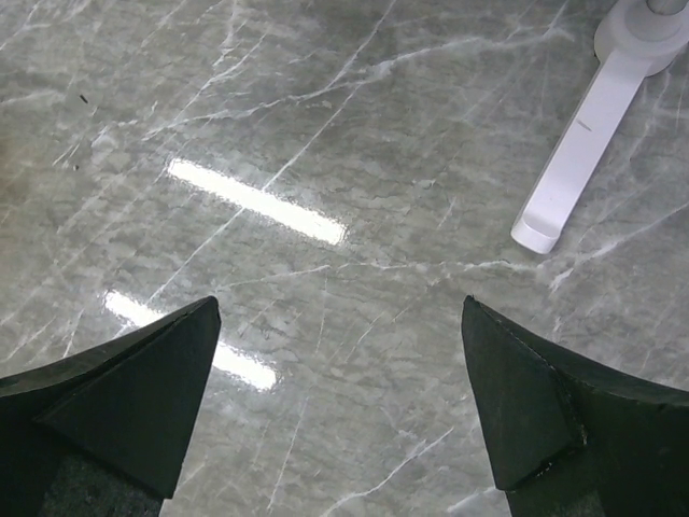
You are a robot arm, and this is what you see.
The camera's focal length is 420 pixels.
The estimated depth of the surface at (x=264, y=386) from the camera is 32.7 centimetres.
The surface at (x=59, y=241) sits 36.5 centimetres from the camera.
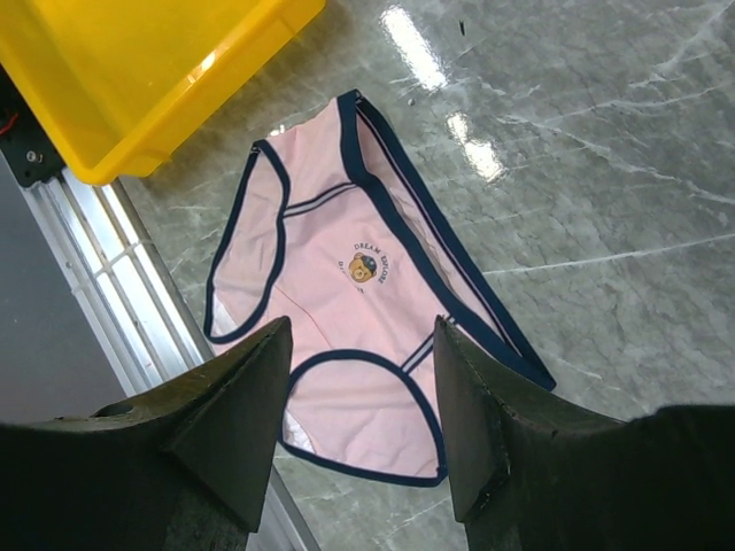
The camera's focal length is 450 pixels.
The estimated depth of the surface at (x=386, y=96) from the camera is 34.9 centimetres.
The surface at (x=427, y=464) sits 35.2 centimetres from the camera.
